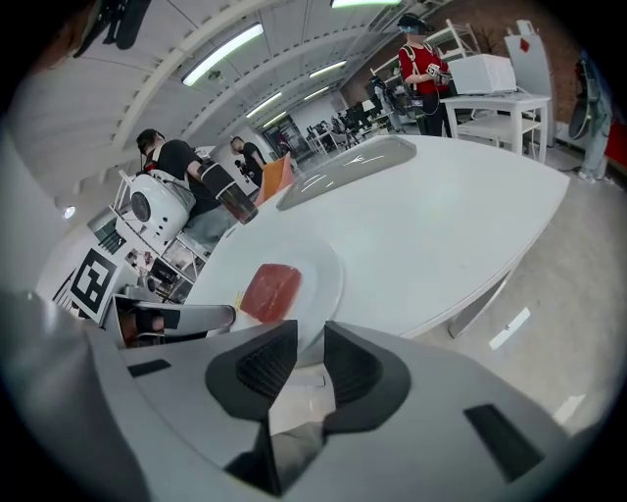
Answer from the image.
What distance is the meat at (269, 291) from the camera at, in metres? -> The meat at (269, 291) sits about 0.140 m away.
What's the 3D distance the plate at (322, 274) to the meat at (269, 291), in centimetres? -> approx 5.7 cm
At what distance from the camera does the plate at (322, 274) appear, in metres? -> Looks like 0.153 m.
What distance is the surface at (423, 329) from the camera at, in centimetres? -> Looks like 8.3 cm.
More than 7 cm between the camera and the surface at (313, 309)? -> yes
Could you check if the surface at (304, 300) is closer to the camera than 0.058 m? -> no
